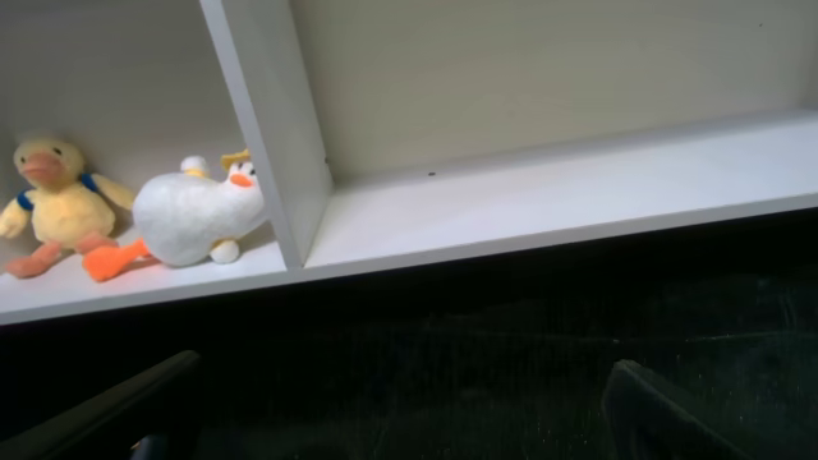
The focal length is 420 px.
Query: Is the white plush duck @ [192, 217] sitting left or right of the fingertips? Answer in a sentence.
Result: Pretty sure it's left.
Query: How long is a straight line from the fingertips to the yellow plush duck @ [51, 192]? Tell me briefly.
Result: Close to 17.6 in.
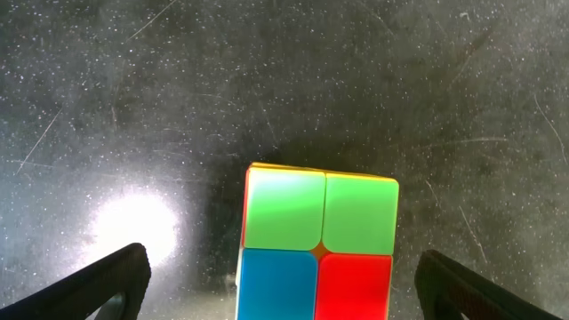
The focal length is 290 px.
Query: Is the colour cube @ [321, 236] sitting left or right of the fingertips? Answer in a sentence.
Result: Pretty sure it's right.
